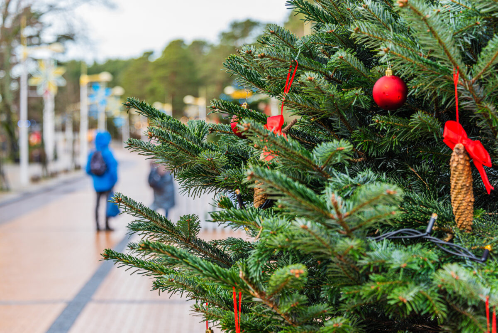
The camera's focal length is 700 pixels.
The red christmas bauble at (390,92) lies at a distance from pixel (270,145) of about 22 centimetres.
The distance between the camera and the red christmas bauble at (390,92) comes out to 111 centimetres.
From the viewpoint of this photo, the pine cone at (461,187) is 106 centimetres away.
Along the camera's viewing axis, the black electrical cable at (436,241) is 104 centimetres out.
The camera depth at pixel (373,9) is 116 centimetres.
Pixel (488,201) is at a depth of 125 centimetres.
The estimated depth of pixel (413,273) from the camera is 102 centimetres.
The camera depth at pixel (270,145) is 107 centimetres.
